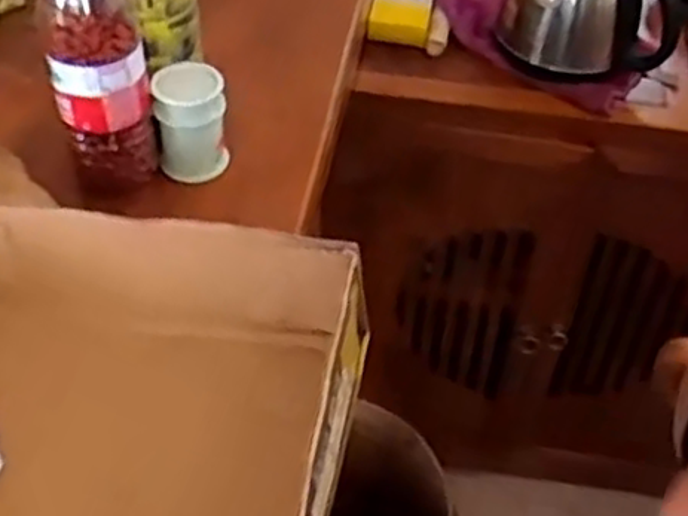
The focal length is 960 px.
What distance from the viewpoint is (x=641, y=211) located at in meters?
1.00

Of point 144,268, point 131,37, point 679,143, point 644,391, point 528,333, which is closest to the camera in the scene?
point 144,268

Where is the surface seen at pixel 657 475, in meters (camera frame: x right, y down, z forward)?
(0.444, 0.307, 1.363)

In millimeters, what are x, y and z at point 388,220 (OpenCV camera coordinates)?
(51, -42, 1088)

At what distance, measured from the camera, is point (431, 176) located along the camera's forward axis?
1.01 metres

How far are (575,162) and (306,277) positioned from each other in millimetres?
526

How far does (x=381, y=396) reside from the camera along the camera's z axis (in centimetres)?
133.6

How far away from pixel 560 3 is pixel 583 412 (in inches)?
25.25

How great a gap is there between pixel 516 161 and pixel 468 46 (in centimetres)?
13.1

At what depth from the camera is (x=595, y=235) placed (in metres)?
1.05

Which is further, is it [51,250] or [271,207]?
[271,207]

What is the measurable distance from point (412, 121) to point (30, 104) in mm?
360

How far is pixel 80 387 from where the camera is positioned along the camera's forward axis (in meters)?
0.54

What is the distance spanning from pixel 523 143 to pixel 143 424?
558mm

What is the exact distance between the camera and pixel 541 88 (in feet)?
3.10

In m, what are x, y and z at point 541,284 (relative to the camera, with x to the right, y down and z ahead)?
(0.230, 0.031, 1.111)

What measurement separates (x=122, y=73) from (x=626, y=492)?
1.03 m

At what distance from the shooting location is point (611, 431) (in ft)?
4.43

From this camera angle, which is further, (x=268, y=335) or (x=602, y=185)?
(x=602, y=185)

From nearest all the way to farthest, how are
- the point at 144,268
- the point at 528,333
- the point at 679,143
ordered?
1. the point at 144,268
2. the point at 679,143
3. the point at 528,333

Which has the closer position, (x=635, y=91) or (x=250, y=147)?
(x=250, y=147)

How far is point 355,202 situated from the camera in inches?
42.21

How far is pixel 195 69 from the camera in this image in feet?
2.31
